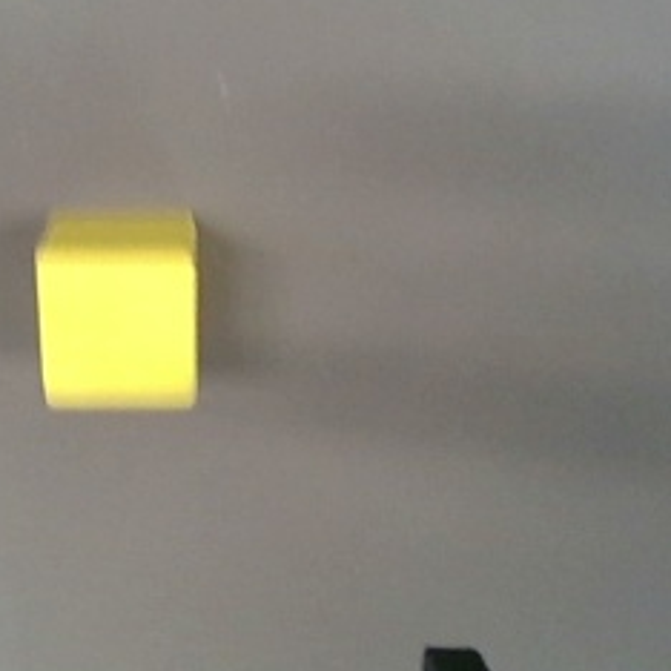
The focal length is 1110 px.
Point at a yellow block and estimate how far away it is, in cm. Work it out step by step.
Position in the image: (119, 273)
Opposite edges: (116, 213), (116, 408)
Size in the image = 408 − 213 = 195 px
Actual size ≈ 6.6 cm
Depth = focal length × actual size ÷ size in the image = 1110 × 6.6 ÷ 195 = 37.6 cm
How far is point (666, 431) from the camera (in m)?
0.406
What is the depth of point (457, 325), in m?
0.396
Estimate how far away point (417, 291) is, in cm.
39.2
